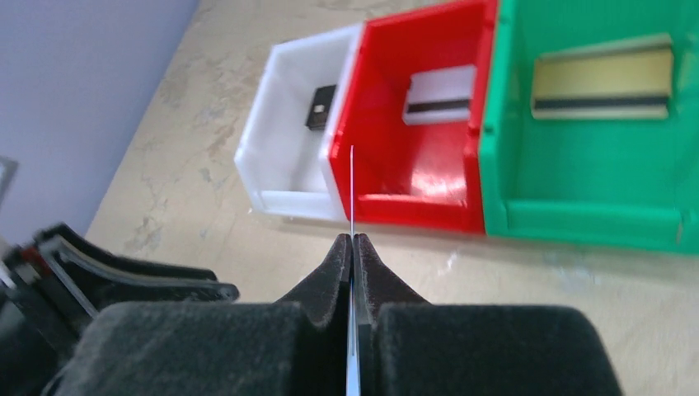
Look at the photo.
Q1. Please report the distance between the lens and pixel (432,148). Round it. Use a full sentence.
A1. The estimated depth of pixel (432,148) from the camera is 33 cm.

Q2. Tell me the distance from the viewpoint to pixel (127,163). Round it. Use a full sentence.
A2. Judging by eye, pixel (127,163) is 66 cm from the camera.

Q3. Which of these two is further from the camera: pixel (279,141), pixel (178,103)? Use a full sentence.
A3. Between pixel (279,141) and pixel (178,103), the greater distance from the camera belongs to pixel (178,103).

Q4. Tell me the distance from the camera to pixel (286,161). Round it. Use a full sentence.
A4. Pixel (286,161) lies at roughly 40 cm from the camera.

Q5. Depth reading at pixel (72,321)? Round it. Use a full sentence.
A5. The z-distance from the camera to pixel (72,321) is 20 cm.

